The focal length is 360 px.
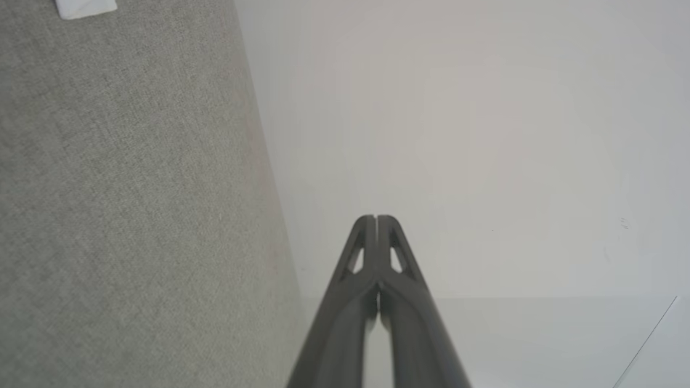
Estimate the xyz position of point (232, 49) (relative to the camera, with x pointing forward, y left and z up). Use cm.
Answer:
(31.0, 9.7, 12.5)

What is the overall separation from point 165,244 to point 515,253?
0.68 m

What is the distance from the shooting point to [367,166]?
2.090 feet

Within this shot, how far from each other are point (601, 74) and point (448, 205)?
1.088 ft

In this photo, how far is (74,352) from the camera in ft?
0.54

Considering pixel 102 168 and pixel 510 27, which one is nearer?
pixel 102 168

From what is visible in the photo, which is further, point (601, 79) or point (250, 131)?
point (601, 79)

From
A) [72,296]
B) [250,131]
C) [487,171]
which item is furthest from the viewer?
[487,171]

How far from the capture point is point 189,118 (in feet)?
0.79

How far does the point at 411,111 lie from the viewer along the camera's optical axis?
557mm

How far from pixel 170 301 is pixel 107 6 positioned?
0.534ft

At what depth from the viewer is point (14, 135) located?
0.13m

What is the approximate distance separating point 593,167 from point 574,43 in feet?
0.75

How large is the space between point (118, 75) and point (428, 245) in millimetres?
653

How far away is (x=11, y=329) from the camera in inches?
5.49

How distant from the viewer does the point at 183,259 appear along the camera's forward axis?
9.39 inches

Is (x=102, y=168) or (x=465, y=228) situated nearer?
(x=102, y=168)

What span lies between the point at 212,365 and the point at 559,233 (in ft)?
2.14

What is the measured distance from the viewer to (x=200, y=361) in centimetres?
26.5

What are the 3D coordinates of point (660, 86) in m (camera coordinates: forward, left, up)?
(0.467, -0.470, 0.159)

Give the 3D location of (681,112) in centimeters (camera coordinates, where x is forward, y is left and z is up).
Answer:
(48.6, -52.4, 12.4)

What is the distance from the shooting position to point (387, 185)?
25.88 inches

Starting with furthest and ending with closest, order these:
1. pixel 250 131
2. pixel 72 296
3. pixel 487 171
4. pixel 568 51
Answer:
pixel 487 171
pixel 568 51
pixel 250 131
pixel 72 296
